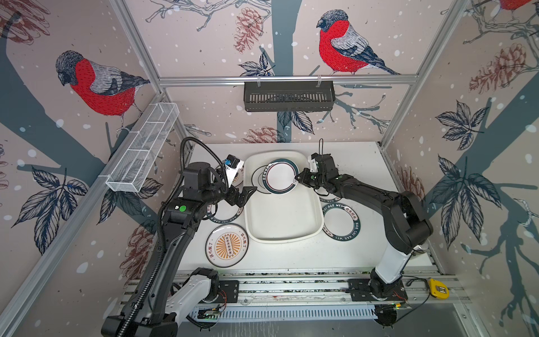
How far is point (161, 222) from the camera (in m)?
0.463
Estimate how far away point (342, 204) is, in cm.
96.8
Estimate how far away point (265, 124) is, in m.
1.177
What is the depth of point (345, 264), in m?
0.816
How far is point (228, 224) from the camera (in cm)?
90.7
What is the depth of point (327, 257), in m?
0.830
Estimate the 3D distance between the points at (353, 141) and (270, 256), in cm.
83.3
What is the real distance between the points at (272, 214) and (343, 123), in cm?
65.9
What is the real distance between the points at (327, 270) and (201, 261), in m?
0.506
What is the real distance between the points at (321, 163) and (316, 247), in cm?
37.0
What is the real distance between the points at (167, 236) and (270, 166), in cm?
60.0
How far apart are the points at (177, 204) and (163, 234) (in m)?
0.073
